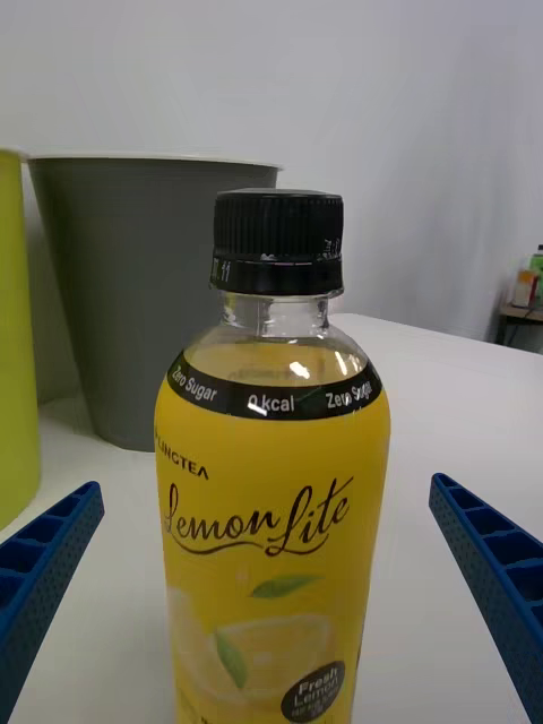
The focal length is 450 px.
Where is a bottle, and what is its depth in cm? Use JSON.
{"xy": [272, 498], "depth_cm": 9.3}
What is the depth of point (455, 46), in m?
0.89
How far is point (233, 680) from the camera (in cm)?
11.6
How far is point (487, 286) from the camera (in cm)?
144.2
